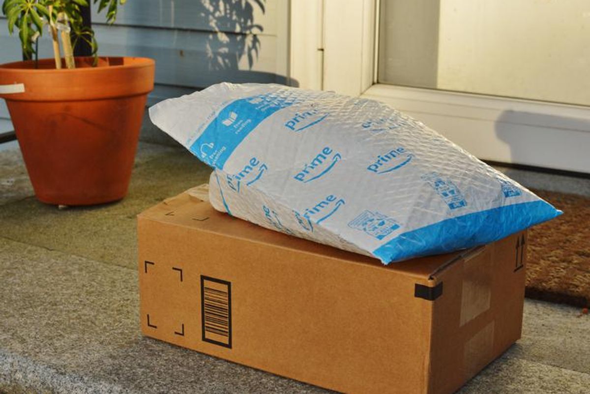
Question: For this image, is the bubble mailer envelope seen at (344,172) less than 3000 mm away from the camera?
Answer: yes

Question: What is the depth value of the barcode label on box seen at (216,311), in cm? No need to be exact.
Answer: Around 148 cm.

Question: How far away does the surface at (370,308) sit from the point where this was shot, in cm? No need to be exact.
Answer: 137 cm or so.

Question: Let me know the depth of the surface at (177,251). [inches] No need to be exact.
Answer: I'd say 59 in.

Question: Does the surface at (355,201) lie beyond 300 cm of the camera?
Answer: no

